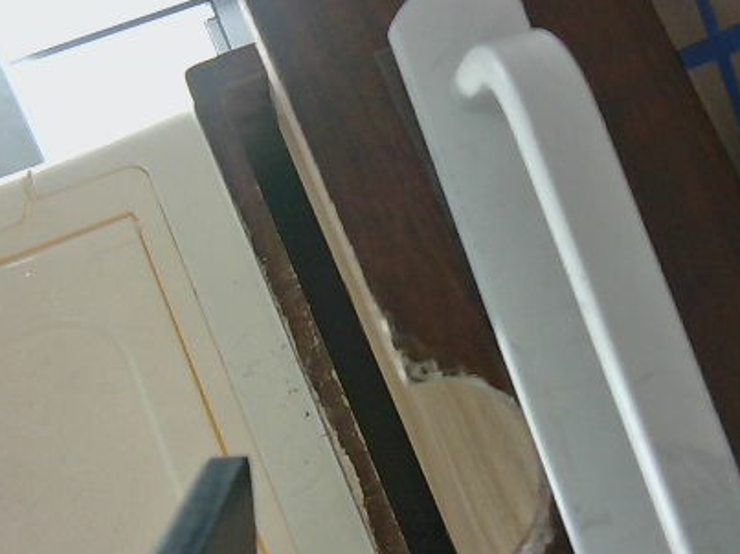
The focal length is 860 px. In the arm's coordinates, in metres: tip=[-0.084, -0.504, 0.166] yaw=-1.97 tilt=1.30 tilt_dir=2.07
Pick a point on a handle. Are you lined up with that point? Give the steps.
Handle: at (660, 521)
Going straight down, the gripper lands: right of the picture
Gap right in the picture ≈ 0.023 m (measured in the arm's xy plane; from this camera angle, the point appears left of the landing spot)
Gap up in the picture ≈ 0.010 m
Picture right, in the arm's axes = (cos(yaw), sin(yaw)) = (cos(-1.97), sin(-1.97)) = (-0.389, -0.921)
Picture up, in the arm's axes = (-sin(yaw), cos(yaw)) = (0.921, -0.389)
Move = gap right * picture right + gap up * picture up = 0.023 * (-0.389, -0.921) + 0.010 * (0.921, -0.389) = (0.000, -0.025) m
Goal = tip + move = (-0.084, -0.504) + (0.000, -0.025) = (-0.084, -0.529) m
Distance to move = sqrt(0.000^2 + (-0.025)^2) = 0.025 m
Lined up (within 0.02 m)? 0.025 >= 0.02, so no
